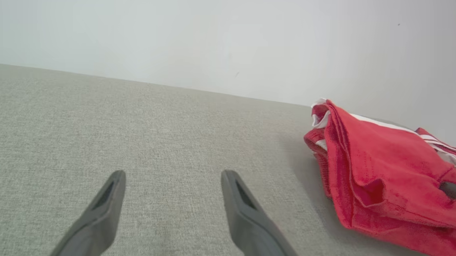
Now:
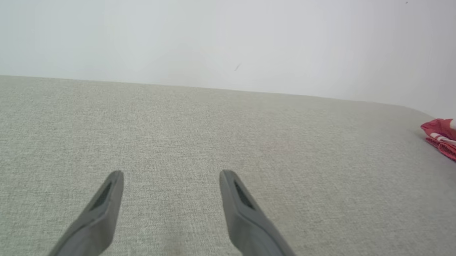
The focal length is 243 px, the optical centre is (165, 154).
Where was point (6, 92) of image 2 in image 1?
[21, 81]
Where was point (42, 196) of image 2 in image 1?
[59, 173]
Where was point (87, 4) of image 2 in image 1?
[99, 4]
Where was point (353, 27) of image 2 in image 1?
[348, 44]
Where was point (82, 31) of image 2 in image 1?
[92, 29]
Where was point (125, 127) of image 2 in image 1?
[132, 120]
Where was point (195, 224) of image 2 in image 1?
[193, 205]
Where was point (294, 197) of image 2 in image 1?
[281, 190]
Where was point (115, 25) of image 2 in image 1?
[124, 26]
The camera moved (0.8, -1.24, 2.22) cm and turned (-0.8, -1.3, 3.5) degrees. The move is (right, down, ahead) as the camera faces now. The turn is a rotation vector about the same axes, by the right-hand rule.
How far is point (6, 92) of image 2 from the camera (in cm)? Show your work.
Same point in image 1: (21, 81)
Lens distortion: small
With the camera's turn undone = (21, 81) rotated by (0.8, 1.3, -3.5) degrees = (24, 87)
Shift in x = 24 − 6 = 18 px
Pixels from centre = 24 − 165 = -141 px
Depth = (focal length × move right − pixels from centre × move ahead) / shift = (243 × 0.8 − (-141) × 2.22) / 18 = (194.4 − (-313.02)) / 18 = 507.42 / 18 = 28.2 cm
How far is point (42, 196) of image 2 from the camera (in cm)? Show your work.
Same point in image 1: (59, 173)
Lens distortion: small
With the camera's turn undone = (59, 173) rotated by (0.8, 1.3, -3.5) degrees = (67, 176)
Shift in x = 67 − 42 = 25 px
Pixels from centre = 67 − 165 = -98 px
Depth = (focal length × move right − pixels from centre × move ahead) / shift = (243 × 0.8 − (-98) × 2.22) / 25 = (194.4 − (-217.56)) / 25 = 411.96 / 25 = 16.5 cm
